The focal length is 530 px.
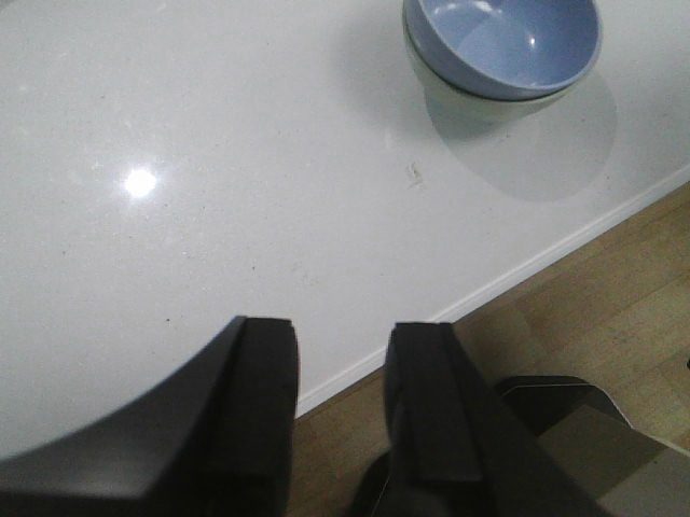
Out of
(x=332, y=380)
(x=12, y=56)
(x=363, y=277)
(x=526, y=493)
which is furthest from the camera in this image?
(x=12, y=56)

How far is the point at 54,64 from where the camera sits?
406 mm

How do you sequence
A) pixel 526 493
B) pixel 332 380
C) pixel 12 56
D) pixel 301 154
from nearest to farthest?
1. pixel 526 493
2. pixel 332 380
3. pixel 301 154
4. pixel 12 56

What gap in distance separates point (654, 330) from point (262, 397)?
1258 mm

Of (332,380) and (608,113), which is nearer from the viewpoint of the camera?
(332,380)

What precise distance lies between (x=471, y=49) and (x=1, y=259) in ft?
1.20

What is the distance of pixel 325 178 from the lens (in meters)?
0.38

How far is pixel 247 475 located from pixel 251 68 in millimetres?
374

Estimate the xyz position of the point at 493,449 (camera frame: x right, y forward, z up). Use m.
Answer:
(0.021, 0.076, -0.031)

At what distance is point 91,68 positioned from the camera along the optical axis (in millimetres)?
405

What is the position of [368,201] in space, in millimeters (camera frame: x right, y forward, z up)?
(16, 372, 23)

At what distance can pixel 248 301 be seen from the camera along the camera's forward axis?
0.35 m

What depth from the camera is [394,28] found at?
423mm

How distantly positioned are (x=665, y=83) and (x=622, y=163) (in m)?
0.08

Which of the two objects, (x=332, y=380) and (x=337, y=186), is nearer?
(x=332, y=380)

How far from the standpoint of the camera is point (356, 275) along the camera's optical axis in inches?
13.94

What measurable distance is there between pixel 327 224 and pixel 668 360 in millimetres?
1053

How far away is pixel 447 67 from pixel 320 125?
106 millimetres

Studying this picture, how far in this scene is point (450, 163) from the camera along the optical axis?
383 millimetres

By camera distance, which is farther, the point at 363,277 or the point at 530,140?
the point at 530,140

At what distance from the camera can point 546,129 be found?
393 millimetres

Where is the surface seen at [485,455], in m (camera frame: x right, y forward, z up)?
(0.020, 0.075, -0.031)

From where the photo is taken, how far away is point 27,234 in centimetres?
36.0
